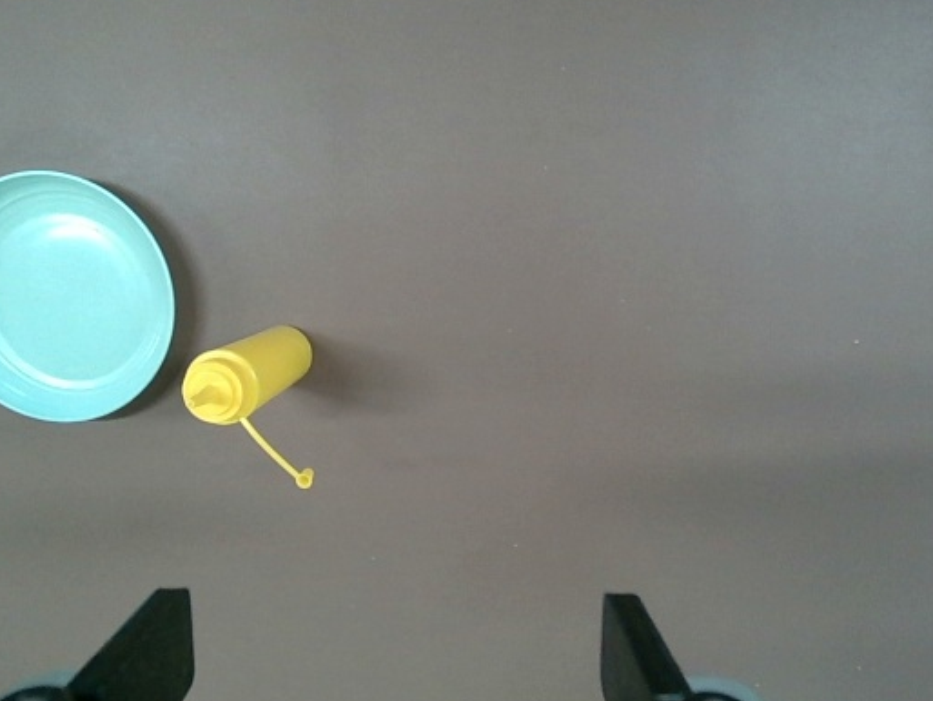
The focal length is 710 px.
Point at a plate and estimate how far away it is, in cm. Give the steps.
Pixel: (51, 276)
Opposite edges: (52, 171), (52, 420)
Apparent size = 420 - 171 = 249 px
Real size ~ 19.9 cm
Depth = focal length * real size / apparent size = 710 * 19.9 / 249 = 56.7 cm
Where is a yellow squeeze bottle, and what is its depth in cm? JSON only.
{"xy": [233, 378], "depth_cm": 42.7}
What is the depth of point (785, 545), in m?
0.576
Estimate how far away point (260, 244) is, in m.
0.559
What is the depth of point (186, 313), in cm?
57.3
